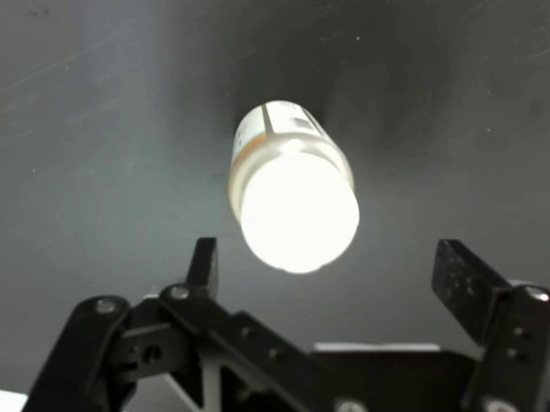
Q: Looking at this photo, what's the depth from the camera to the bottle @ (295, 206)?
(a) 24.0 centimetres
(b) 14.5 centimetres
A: (b)
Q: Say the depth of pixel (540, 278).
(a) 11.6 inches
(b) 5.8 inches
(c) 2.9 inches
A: (a)
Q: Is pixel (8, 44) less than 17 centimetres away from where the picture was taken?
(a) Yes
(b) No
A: (b)
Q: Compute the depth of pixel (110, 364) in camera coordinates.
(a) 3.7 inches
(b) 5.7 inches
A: (a)
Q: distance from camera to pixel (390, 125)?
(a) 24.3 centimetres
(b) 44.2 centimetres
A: (a)
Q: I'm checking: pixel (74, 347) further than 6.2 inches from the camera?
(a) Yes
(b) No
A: (b)
